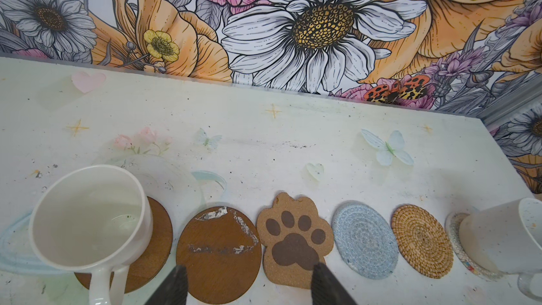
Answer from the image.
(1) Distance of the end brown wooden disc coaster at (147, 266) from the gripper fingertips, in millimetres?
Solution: 212 mm
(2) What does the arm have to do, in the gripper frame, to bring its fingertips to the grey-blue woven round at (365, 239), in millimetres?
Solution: 174 mm right, 172 mm down and 180 mm forward
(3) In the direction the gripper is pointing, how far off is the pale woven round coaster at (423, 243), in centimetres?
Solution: 19.2 cm
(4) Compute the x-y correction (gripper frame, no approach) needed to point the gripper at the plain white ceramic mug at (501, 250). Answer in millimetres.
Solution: 356 mm right and 167 mm down
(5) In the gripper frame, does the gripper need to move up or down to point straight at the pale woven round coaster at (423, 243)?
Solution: down
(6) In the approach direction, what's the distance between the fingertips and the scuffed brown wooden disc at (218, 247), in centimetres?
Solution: 13.7 cm
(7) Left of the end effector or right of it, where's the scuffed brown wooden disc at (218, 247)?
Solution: left
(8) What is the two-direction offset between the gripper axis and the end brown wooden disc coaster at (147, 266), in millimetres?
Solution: 121 mm left and 135 mm down
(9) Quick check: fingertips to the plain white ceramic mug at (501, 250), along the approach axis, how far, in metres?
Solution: 0.157 m
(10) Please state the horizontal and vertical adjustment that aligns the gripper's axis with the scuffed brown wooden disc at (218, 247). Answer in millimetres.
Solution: 43 mm left and 138 mm down
